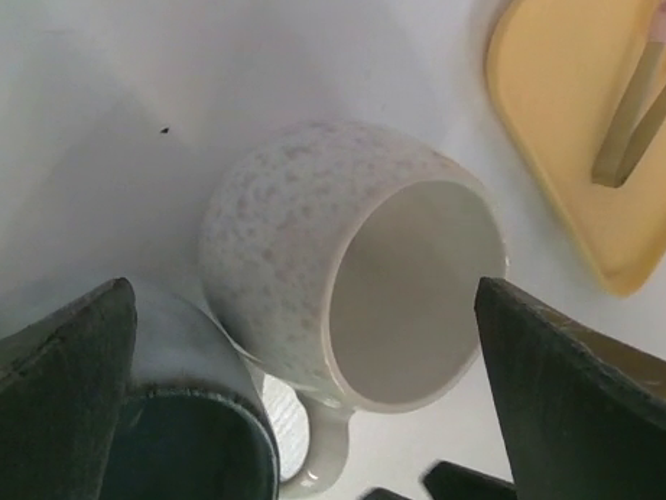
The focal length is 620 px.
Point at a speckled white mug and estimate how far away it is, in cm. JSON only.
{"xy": [353, 185], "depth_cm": 17.5}
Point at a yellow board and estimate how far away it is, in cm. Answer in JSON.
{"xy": [575, 22], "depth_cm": 32.4}
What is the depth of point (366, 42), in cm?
25.9
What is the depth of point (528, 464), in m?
0.12
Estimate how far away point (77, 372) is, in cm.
11.0
